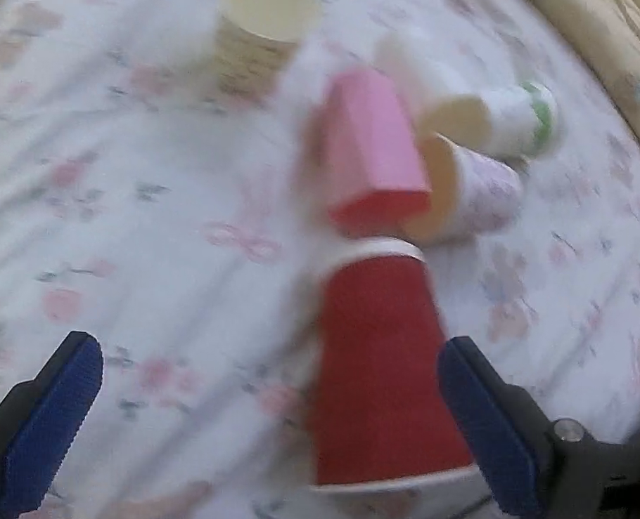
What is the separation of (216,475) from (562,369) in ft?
0.872

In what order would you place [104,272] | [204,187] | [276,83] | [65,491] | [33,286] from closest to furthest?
[65,491] < [33,286] < [104,272] < [204,187] < [276,83]

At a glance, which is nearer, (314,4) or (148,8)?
(314,4)

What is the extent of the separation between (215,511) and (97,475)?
0.065m

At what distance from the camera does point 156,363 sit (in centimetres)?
21.5

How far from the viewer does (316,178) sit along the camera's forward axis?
0.947ft

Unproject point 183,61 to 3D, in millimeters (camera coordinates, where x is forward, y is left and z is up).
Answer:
(277, 97, 143)

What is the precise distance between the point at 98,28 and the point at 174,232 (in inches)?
6.47

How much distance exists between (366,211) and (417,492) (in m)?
0.180

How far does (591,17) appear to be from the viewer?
40.2 cm

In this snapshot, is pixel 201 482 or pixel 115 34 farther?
pixel 115 34

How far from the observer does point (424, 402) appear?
0.183m

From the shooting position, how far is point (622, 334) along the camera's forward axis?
340mm

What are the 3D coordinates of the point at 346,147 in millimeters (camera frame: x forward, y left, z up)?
(257, -17, 67)

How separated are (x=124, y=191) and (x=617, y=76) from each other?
56.0 centimetres

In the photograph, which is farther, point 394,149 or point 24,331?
point 394,149

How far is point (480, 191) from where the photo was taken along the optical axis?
0.848ft

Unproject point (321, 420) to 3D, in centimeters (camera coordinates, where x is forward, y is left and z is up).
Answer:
(20.4, -0.2, -7.9)

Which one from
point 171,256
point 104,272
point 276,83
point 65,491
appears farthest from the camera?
point 276,83

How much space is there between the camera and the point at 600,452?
2.62 inches

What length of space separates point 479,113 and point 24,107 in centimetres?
31.0

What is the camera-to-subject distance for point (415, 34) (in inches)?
11.51

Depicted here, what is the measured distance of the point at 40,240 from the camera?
20.4 centimetres
